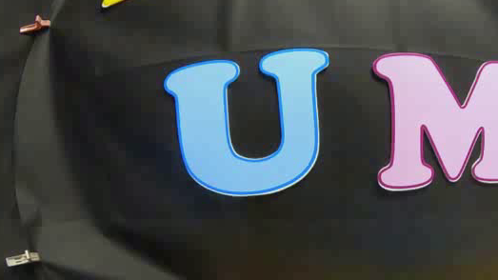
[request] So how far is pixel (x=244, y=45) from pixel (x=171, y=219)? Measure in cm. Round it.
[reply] Approximately 45 cm.
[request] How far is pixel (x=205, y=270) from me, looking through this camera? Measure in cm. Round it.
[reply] Approximately 68 cm.
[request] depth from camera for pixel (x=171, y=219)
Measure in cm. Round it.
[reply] Approximately 67 cm.
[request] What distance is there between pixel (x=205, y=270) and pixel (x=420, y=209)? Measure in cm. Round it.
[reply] Approximately 52 cm.
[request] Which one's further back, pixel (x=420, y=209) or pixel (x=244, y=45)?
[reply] Pixel (x=244, y=45).
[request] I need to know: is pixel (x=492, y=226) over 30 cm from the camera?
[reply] Yes.
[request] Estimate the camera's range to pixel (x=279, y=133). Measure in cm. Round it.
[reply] Approximately 60 cm.
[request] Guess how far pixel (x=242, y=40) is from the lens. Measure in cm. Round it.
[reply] Approximately 63 cm.
